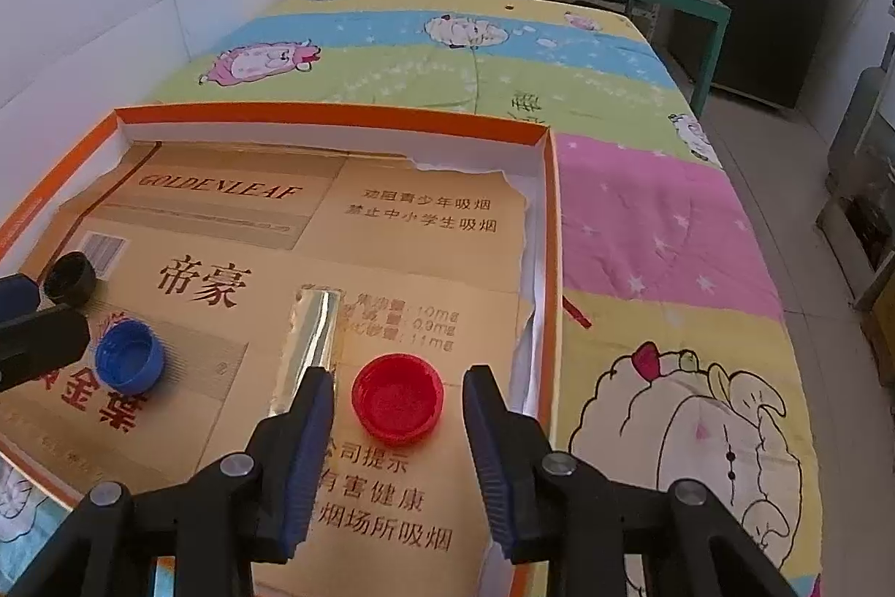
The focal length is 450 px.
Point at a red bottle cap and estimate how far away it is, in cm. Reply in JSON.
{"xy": [400, 386], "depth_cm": 15.1}
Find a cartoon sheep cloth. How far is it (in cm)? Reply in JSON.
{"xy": [245, 63], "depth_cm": 38.5}
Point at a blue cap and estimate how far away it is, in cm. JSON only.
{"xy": [128, 357], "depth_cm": 16.0}
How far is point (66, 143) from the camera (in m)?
0.29
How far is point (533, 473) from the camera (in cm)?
7.7
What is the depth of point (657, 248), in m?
0.20
